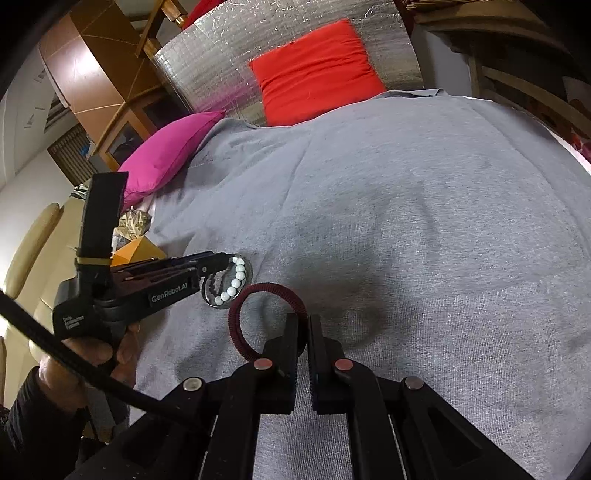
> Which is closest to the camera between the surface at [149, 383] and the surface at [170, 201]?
The surface at [149, 383], by the look of it.
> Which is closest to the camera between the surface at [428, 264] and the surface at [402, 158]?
The surface at [428, 264], by the look of it.
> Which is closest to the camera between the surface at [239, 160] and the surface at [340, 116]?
The surface at [340, 116], by the look of it.
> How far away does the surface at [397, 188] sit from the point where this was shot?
Close to 211mm.
